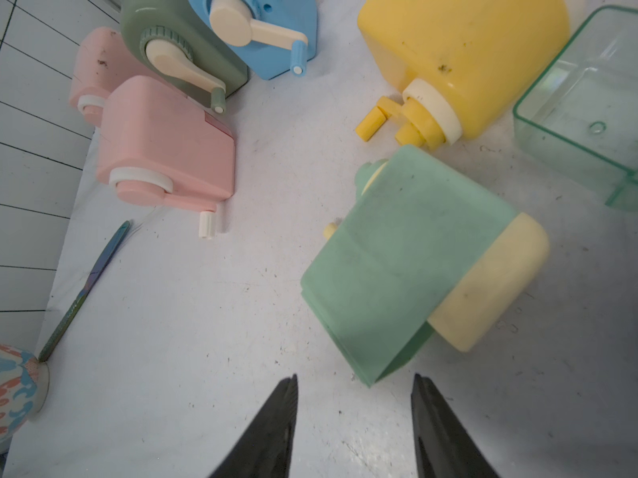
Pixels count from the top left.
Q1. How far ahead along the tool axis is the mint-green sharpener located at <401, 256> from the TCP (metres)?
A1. 0.021 m

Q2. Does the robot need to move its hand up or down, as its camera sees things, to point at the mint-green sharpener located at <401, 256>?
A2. up

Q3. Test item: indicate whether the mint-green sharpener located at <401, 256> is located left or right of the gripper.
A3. right

